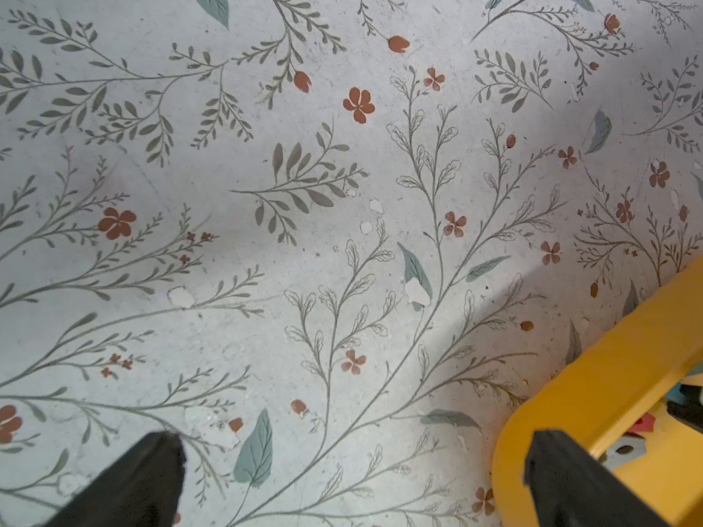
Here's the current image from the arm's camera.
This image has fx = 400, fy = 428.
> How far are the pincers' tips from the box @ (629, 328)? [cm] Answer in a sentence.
I estimate 20.4 cm.
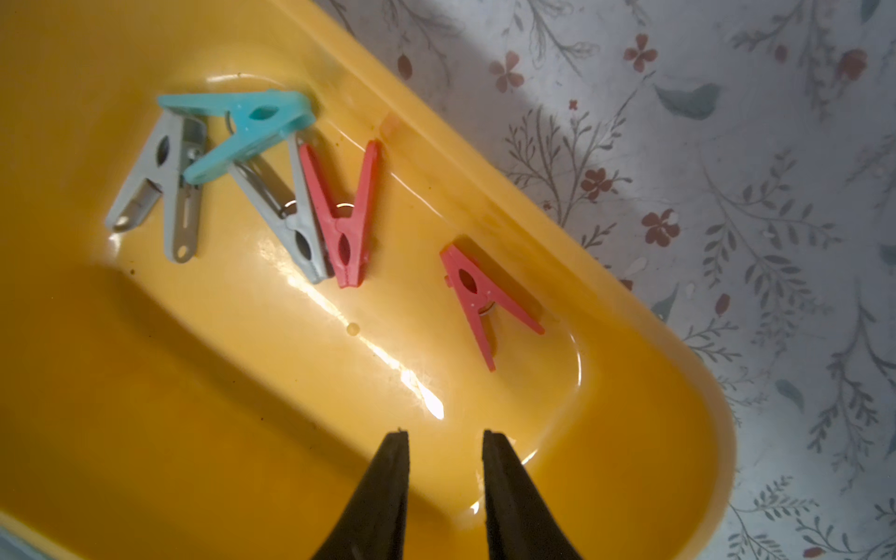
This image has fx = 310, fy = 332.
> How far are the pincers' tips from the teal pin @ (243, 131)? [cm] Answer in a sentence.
I estimate 13.0 cm.
